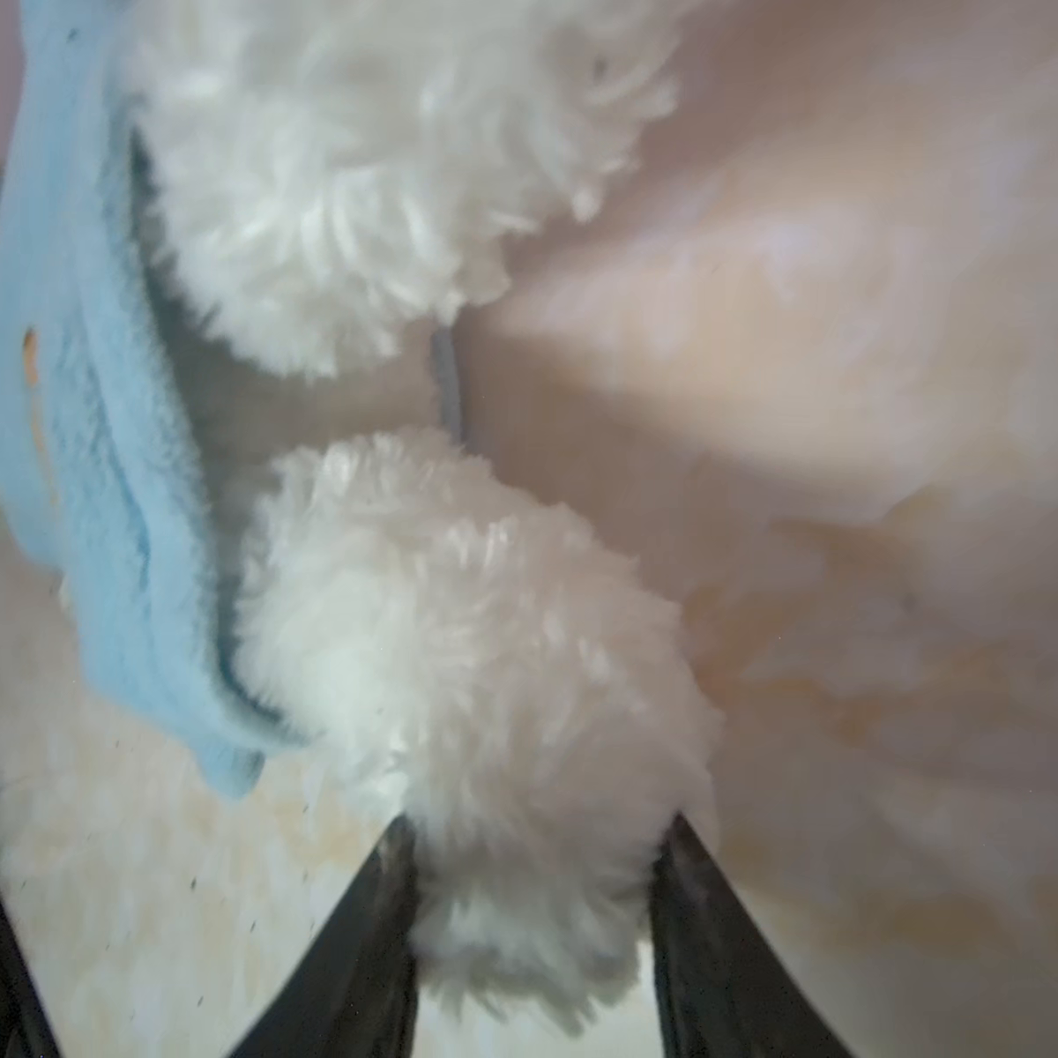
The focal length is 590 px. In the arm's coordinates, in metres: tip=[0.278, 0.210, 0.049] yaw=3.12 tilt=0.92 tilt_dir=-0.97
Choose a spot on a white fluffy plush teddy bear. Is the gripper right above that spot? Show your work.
White fluffy plush teddy bear: pixel (359, 137)
Where the gripper would land: (525, 840)
Error right in the image ≈ 0.011 m, ignoring height (the point only appears left of the landing spot because of the viewpoint)
Error up in the image ≈ 0.083 m
Image right, in the arm's axes = (cos(yaw), sin(yaw)) = (cos(3.12), sin(3.12)) = (-1.000, 0.022)
Image up, in the arm's axes = (-sin(yaw), cos(yaw)) = (-0.022, -1.000)
Move = error right * image right + error up * image up = 0.011 * (-1.000, 0.022) + 0.083 * (-0.022, -1.000) = (-0.013, -0.083) m
Goal = tip + move = (0.278, 0.210) + (-0.013, -0.083) = (0.265, 0.127) m
Length of the move = sqrt((-0.013)^2 + (-0.083)^2) = 0.084 m
Lined up (within 0.02 m)? 0.084 >= 0.02, so no
